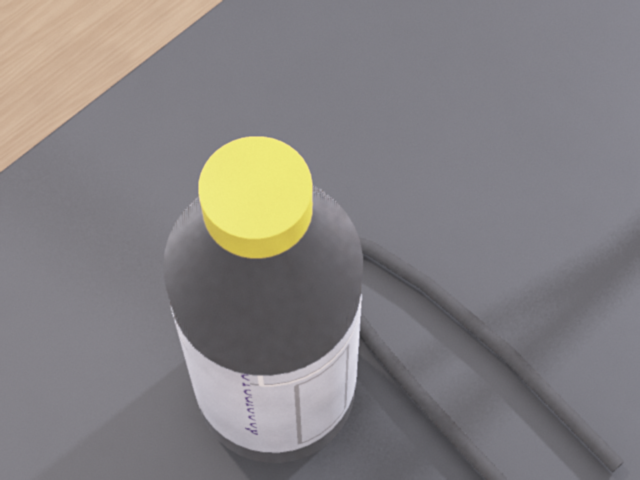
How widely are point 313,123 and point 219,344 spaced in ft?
0.606

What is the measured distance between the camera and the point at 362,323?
0.531 m

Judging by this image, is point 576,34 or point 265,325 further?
point 576,34

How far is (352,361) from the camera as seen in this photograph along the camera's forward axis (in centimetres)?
46.9

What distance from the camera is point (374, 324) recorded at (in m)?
0.539

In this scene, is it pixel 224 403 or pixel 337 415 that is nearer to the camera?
pixel 224 403

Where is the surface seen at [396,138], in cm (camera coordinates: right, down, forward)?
(3.1, -4.1, 57.2)

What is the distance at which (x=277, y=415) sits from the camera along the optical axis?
463 millimetres

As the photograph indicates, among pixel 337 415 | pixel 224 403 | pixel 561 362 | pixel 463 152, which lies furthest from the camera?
pixel 463 152

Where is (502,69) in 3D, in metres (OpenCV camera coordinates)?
(0.076, -0.071, 0.585)

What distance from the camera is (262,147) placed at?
1.241 ft

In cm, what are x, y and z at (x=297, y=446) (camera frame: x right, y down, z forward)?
(-0.8, 7.3, 50.2)

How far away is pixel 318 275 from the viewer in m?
0.399

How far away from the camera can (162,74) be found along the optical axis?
1.916 feet

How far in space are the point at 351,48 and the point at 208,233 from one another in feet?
0.712

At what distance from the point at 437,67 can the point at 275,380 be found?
0.666 feet

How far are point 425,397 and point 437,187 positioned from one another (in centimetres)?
9.0

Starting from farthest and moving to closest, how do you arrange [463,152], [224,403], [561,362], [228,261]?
1. [463,152]
2. [561,362]
3. [224,403]
4. [228,261]

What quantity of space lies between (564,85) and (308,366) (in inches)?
8.38

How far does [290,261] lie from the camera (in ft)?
1.276

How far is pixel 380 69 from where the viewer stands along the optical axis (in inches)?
23.02

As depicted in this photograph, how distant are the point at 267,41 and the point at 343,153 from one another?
0.061 m
